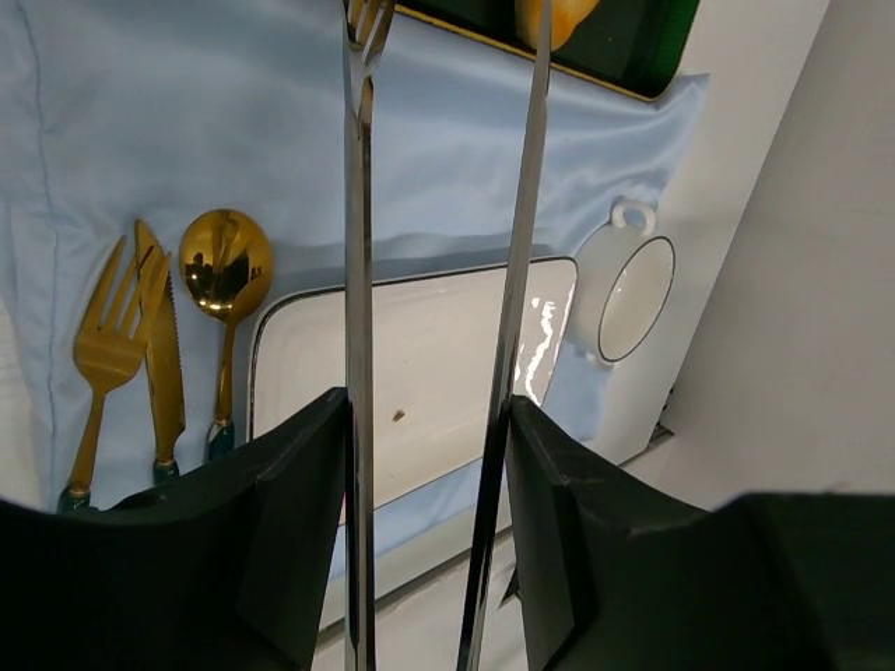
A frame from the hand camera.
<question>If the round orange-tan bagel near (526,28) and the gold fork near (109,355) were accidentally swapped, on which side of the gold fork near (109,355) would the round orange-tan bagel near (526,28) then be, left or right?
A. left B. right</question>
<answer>A. left</answer>
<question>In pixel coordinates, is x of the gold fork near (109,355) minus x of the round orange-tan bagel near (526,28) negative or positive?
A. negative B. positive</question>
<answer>A. negative</answer>
